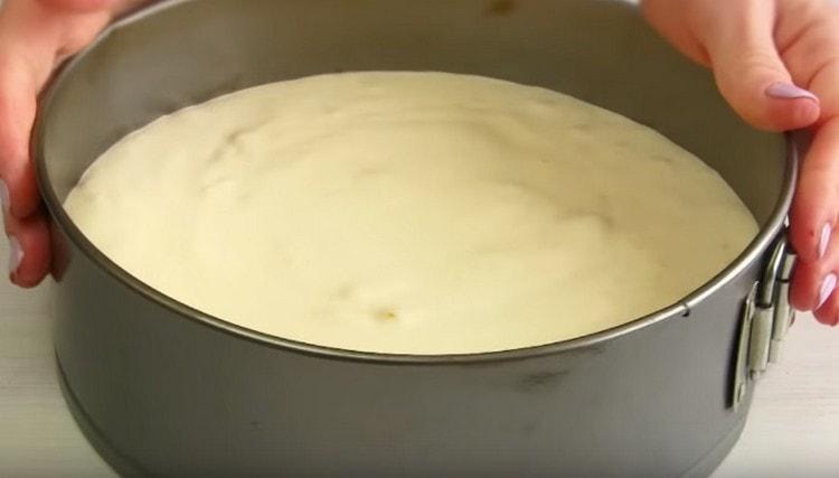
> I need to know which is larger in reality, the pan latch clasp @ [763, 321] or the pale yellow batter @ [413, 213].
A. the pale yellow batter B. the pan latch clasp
A. the pale yellow batter
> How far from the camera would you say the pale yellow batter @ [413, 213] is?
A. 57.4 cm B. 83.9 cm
A. 57.4 cm
